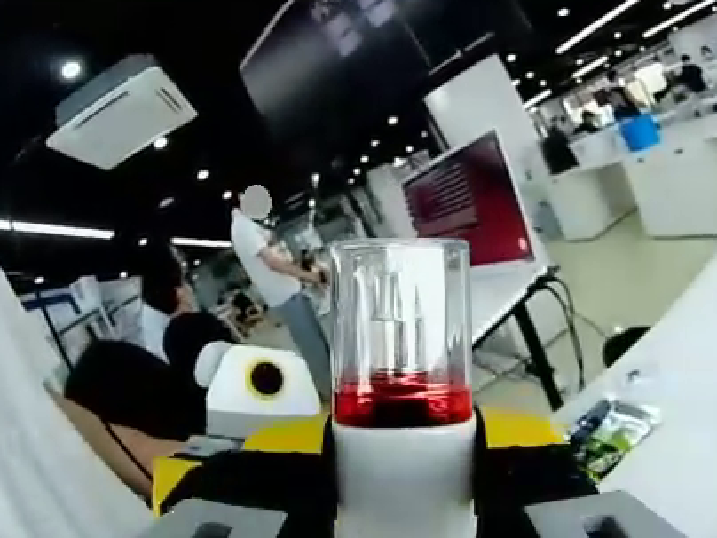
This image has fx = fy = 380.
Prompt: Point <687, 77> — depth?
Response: 3.15 m

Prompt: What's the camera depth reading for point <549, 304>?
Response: 2.02 m

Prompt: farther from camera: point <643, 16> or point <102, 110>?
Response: point <643, 16>

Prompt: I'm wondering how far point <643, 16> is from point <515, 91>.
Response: 2.83 m

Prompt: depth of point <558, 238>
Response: 3.83 m

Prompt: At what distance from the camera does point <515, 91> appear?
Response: 4.15 m

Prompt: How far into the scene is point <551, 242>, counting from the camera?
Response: 3.88 m

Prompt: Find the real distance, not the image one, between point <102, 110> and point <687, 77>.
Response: 6.52 m

